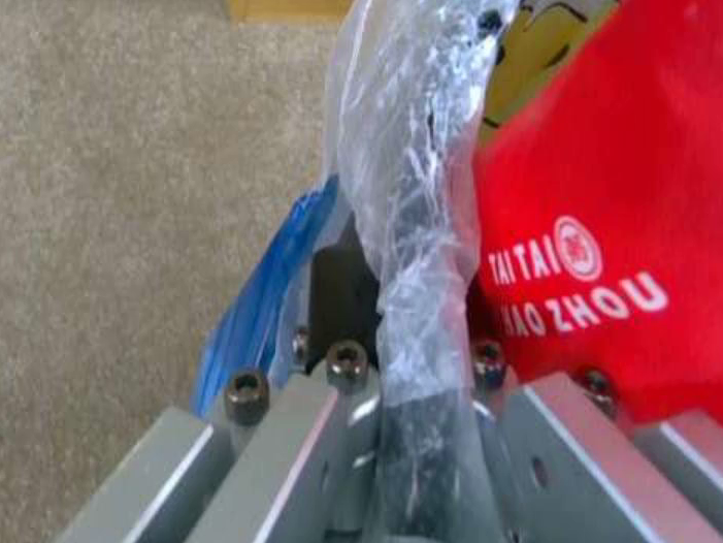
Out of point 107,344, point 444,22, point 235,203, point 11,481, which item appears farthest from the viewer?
point 235,203

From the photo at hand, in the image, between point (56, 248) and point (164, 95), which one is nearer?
point (56, 248)

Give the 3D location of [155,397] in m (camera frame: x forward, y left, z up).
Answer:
(0.366, 0.150, -0.069)

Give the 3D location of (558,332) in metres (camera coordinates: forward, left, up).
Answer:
(0.114, -0.043, -0.010)

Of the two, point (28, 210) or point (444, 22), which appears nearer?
point (444, 22)

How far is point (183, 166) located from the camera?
0.438 metres

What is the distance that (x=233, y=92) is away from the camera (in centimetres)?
48.5

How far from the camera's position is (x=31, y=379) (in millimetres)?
340

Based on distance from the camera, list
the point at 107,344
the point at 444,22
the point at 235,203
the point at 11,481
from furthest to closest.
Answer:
the point at 235,203
the point at 107,344
the point at 11,481
the point at 444,22

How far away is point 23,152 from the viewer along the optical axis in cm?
38.9

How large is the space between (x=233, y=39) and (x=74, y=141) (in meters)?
0.176

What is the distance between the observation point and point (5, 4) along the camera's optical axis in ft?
1.401

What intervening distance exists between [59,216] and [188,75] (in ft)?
0.515

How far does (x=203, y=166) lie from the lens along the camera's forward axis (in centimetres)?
44.5

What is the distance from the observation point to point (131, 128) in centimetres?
43.2

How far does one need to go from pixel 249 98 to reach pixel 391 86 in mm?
411

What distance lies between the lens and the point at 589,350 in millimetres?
111

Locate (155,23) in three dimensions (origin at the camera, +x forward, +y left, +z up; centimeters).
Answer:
(48.0, 20.2, 18.2)

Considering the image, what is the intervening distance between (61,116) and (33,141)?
28mm

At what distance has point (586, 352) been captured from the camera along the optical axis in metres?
0.112

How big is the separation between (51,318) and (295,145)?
0.788ft

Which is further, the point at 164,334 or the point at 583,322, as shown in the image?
the point at 164,334

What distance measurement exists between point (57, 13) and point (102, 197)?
0.155 metres
